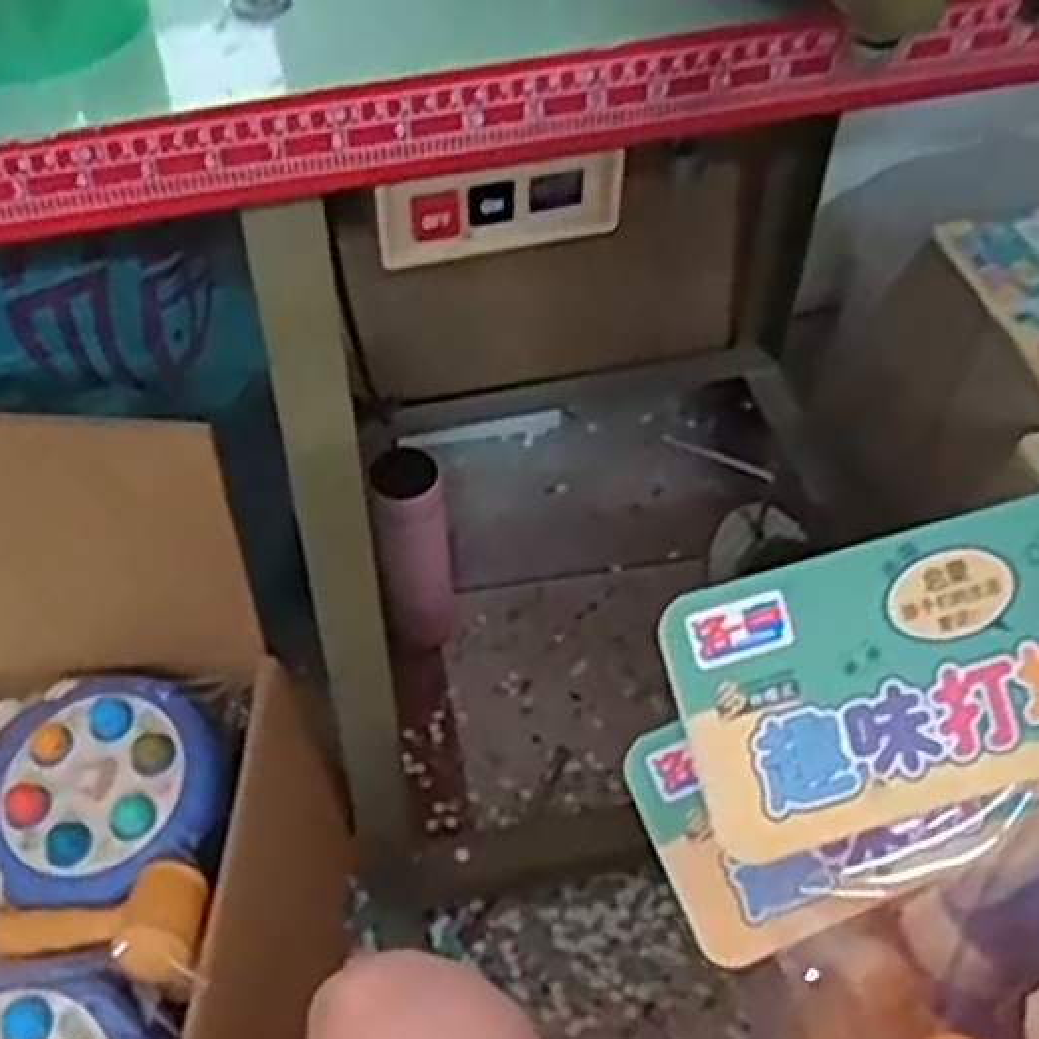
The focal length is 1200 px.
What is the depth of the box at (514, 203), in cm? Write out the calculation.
Edges: (377, 230), (621, 192)
Actual span ≈ 10.8 cm
Apparent span = √((621 − 377)² + (230 − 192)²) = 247 px
Depth = focal length × actual span ÷ apparent span = 1200 × 10.8 ÷ 247 = 52.5 cm
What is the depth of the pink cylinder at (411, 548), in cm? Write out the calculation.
Edges: (399, 446), (429, 649)
Actual span ≈ 18.2 cm
Apparent span = √((429 − 399)² + (649 − 446)²) = 205 px
Depth = focal length × actual span ÷ apparent span = 1200 × 18.2 ÷ 205 = 106.5 cm
